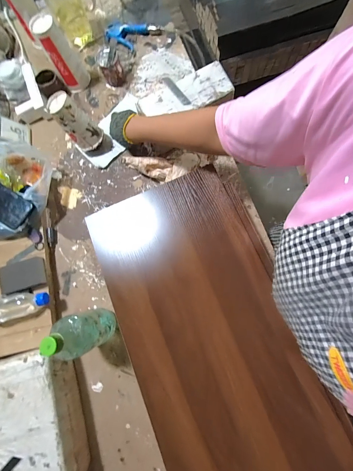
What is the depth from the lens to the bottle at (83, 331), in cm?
45.3
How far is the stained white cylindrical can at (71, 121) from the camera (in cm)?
57.3
